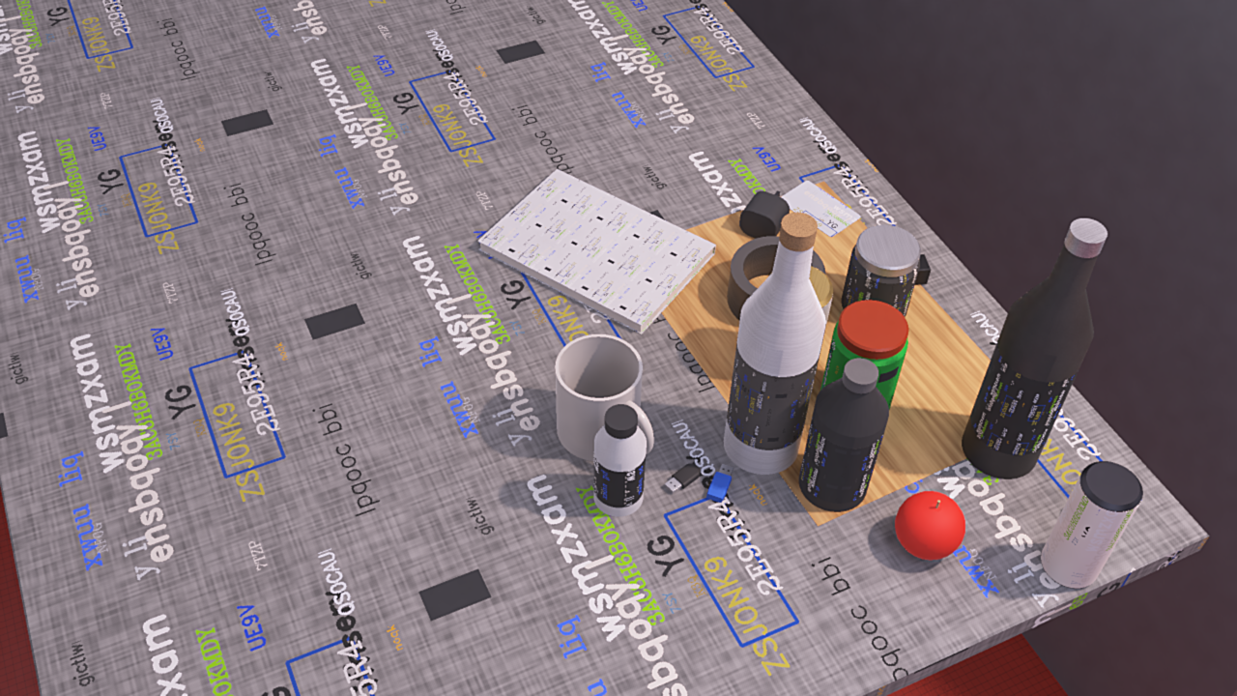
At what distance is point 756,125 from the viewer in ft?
5.298

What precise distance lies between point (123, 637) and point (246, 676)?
121 millimetres

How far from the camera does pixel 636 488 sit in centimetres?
119.6

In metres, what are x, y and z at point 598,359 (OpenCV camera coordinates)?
(-0.020, 0.011, 1.270)

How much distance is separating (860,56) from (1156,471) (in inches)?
32.05

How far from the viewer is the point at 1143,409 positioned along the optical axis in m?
1.734

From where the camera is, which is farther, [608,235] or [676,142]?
[676,142]

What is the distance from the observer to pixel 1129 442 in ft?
5.851

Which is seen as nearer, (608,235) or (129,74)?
(608,235)

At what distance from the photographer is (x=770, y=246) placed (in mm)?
1405

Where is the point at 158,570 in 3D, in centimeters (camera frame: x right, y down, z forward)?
(-42.3, 20.5, 117.1)

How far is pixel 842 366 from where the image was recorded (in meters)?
1.240

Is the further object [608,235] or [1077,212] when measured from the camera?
[1077,212]

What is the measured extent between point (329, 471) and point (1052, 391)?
688 mm

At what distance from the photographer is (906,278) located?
4.365ft

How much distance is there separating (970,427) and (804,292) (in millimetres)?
275

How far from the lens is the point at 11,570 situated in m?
2.249
